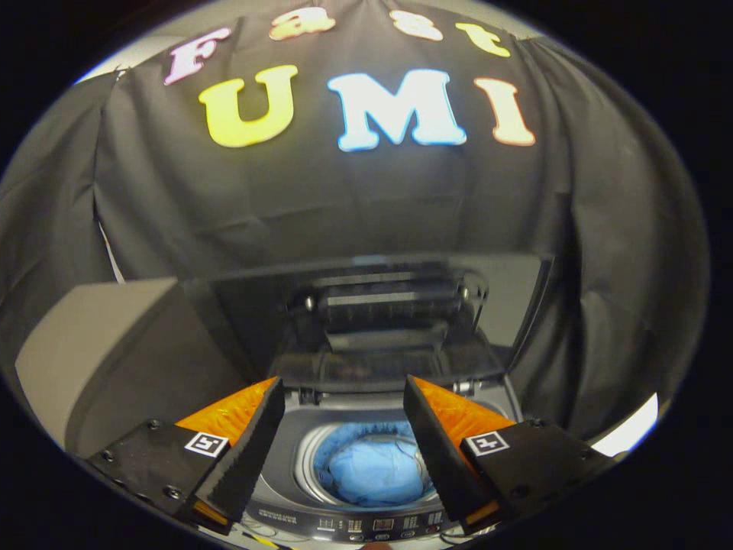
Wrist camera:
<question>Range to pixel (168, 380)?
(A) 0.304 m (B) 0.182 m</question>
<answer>B</answer>
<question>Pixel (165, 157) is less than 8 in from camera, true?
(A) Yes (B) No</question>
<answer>B</answer>
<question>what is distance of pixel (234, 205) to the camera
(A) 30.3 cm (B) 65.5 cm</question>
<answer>B</answer>
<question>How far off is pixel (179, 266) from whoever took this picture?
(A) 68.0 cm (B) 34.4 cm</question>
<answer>A</answer>
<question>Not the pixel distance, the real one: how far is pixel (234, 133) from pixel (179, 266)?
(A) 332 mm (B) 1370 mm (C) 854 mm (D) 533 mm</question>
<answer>D</answer>
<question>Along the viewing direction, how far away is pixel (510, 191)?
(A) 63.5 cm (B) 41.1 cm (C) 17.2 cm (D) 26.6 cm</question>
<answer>A</answer>
